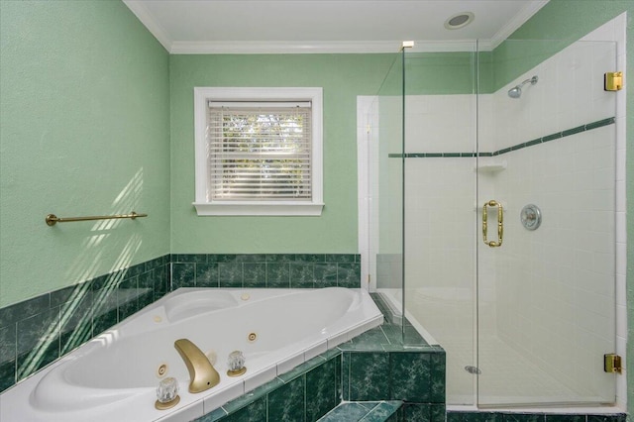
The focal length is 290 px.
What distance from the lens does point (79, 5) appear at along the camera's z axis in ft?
4.52

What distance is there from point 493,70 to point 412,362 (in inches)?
65.4

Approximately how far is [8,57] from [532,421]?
2.69 metres

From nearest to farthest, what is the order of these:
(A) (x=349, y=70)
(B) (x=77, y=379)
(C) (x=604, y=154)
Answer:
(B) (x=77, y=379)
(C) (x=604, y=154)
(A) (x=349, y=70)

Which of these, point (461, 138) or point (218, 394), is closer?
point (218, 394)

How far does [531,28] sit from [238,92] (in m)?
2.02

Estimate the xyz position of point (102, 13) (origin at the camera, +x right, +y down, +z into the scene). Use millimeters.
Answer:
(-1115, -1028, 1524)

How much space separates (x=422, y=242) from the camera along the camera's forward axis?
5.65 feet

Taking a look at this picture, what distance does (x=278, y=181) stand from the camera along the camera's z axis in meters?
2.28

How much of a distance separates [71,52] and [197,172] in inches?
40.2

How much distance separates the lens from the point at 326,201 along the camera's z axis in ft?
7.43

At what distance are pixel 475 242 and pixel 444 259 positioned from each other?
198 millimetres

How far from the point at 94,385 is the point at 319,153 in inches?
71.7

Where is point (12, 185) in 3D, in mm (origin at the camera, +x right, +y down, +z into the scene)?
(-1119, -93, 1077)

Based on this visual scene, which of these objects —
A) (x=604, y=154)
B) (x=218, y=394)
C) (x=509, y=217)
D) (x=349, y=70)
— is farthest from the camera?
(x=349, y=70)

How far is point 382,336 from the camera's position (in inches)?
59.5

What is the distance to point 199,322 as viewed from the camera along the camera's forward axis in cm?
177

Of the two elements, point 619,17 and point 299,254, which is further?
point 299,254

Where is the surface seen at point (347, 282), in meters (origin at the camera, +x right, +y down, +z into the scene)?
(0.23, 0.55, 2.25)

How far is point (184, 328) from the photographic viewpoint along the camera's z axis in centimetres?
169

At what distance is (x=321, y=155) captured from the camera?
2.23m

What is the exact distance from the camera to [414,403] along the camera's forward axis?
135 cm

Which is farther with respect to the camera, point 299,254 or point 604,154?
point 299,254
